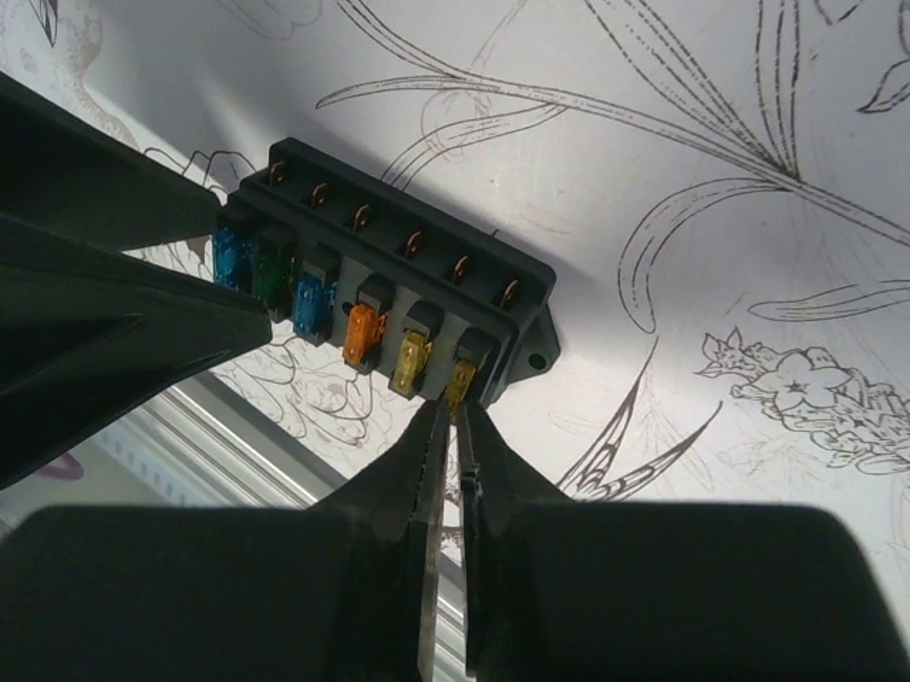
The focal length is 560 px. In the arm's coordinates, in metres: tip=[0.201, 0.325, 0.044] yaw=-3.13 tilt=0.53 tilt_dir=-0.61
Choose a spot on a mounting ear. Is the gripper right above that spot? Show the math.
Mounting ear: at (539, 354)
Where the gripper would land: (453, 393)
Gap right in the picture ≈ 0.017 m
Gap up in the picture ≈ 0.004 m
Picture right, in the arm's axes = (cos(yaw), sin(yaw)) = (cos(-3.13), sin(-3.13)) = (-1.000, -0.012)
Picture up, in the arm's axes = (-sin(yaw), cos(yaw)) = (0.012, -1.000)
Move = gap right * picture right + gap up * picture up = 0.017 * (-1.000, -0.012) + 0.004 * (0.012, -1.000) = (-0.017, -0.004) m
Target = tip + move = (0.201, 0.325) + (-0.017, -0.004) = (0.184, 0.321) m
Length of the move = sqrt((-0.017)^2 + (-0.004)^2) = 0.017 m
Lined up (within 0.02 m)? 0.017 < 0.02, so yes
